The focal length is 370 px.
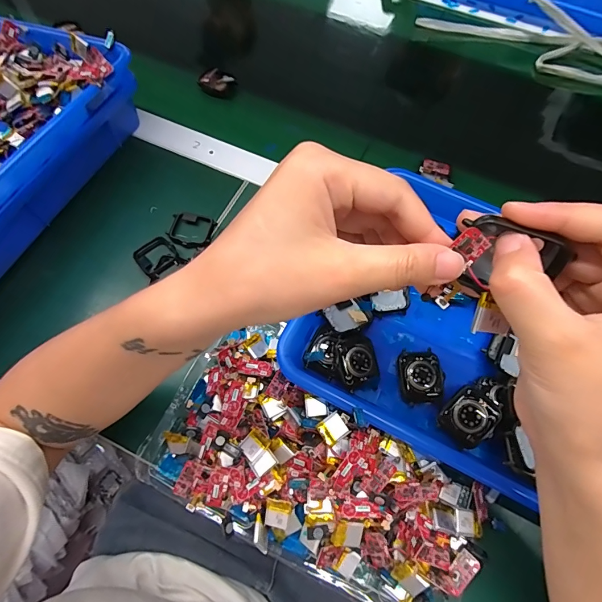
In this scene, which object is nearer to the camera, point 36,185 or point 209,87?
point 36,185

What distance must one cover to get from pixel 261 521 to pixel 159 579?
0.656 feet

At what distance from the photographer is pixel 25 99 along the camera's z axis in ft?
1.300

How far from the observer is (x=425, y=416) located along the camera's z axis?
311mm

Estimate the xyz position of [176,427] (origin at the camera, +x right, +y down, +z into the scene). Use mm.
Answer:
(-105, 106, 316)

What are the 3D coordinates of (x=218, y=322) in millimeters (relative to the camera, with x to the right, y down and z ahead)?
(-35, 9, 159)

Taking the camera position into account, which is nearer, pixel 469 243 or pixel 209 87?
pixel 469 243

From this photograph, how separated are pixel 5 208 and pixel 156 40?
1165 millimetres

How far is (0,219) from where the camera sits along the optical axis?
337 millimetres

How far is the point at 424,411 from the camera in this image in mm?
312

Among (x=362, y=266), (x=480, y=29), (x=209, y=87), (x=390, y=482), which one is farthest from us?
(x=480, y=29)

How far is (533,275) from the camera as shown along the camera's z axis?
0.147m

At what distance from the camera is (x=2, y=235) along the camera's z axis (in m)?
0.348

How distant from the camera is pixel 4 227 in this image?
0.347 metres

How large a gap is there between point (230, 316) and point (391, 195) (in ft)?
0.273

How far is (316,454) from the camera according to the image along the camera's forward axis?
285 mm

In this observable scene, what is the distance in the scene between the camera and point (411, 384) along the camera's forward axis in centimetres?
31.1

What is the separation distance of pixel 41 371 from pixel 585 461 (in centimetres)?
28.2

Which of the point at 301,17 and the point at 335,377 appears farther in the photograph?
the point at 301,17

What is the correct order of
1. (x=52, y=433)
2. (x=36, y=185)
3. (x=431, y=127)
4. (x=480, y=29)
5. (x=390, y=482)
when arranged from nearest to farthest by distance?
1. (x=52, y=433)
2. (x=390, y=482)
3. (x=36, y=185)
4. (x=480, y=29)
5. (x=431, y=127)

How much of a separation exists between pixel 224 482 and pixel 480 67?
3.615 feet

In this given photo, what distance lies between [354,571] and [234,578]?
0.644 feet

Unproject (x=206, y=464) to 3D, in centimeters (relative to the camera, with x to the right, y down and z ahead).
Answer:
(-7.4, 12.8, 29.4)
